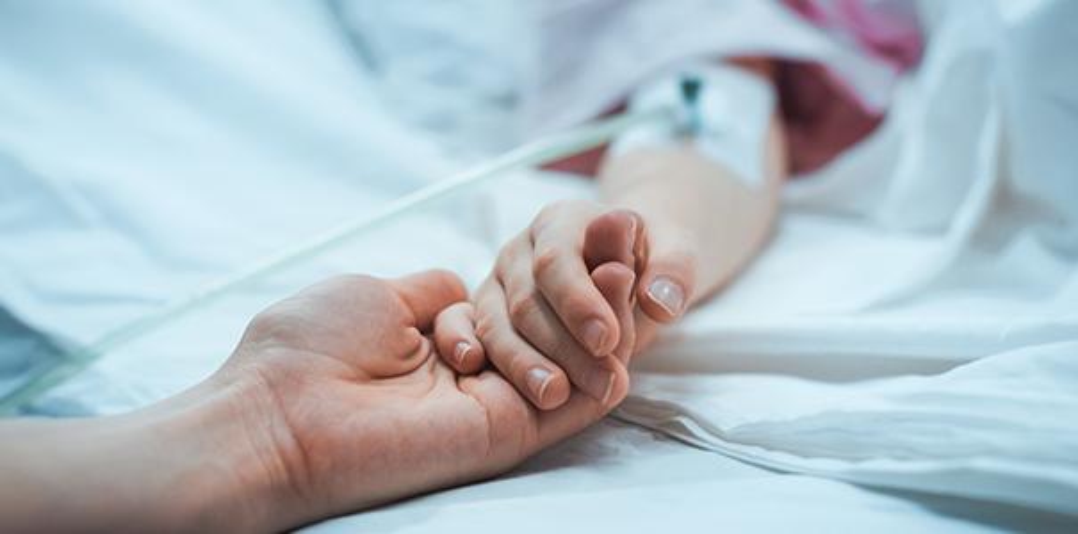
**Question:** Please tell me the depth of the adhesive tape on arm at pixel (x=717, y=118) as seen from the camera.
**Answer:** 26.3 in

